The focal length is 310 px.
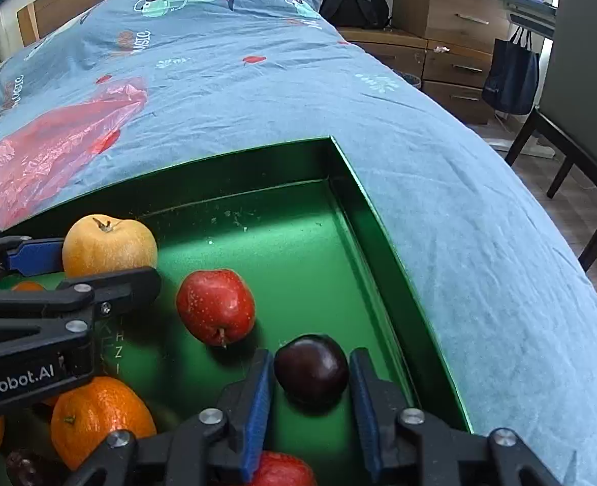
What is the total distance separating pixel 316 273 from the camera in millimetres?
156

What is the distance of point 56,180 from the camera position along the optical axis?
9.15 inches

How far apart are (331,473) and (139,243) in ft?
0.42

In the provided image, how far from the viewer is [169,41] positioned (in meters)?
0.74

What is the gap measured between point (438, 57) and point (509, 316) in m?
1.46

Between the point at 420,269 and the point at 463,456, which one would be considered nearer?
the point at 463,456

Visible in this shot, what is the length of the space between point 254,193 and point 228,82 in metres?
0.27

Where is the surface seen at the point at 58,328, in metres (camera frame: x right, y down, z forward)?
(-0.067, 0.021, 0.065)

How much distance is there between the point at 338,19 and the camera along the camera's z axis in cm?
113.5

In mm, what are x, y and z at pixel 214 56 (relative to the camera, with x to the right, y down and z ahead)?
(-166, -369, 519)

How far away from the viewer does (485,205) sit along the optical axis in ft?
0.60

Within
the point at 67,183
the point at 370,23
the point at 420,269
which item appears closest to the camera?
the point at 420,269

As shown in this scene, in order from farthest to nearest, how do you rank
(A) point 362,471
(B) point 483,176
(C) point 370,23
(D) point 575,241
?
(C) point 370,23
(D) point 575,241
(B) point 483,176
(A) point 362,471

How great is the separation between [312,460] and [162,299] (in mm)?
106

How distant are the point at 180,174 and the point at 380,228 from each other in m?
0.12

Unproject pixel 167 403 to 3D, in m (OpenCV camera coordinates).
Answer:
(-0.058, 0.068, 0.113)

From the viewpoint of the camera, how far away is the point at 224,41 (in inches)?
24.87

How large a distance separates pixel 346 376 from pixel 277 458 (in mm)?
43

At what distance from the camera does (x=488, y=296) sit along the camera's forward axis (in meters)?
0.13

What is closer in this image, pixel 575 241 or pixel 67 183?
pixel 67 183

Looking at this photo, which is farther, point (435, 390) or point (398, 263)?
point (398, 263)

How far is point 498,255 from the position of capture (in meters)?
0.15

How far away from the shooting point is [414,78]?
1207 mm
